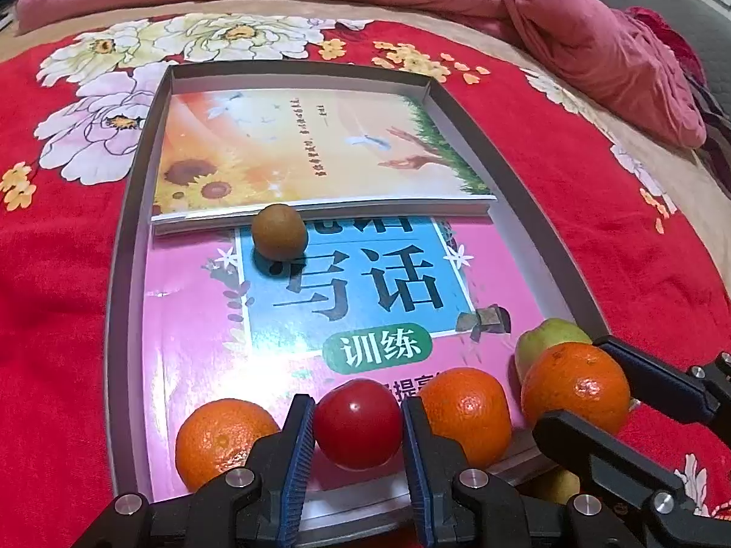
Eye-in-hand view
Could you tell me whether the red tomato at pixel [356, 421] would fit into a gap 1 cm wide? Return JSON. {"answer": false}
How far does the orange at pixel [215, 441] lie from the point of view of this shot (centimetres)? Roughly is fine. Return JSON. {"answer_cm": 10}
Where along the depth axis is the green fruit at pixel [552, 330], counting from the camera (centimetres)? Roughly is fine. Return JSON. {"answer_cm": 15}
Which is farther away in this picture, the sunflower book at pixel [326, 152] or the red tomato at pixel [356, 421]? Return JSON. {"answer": "sunflower book"}
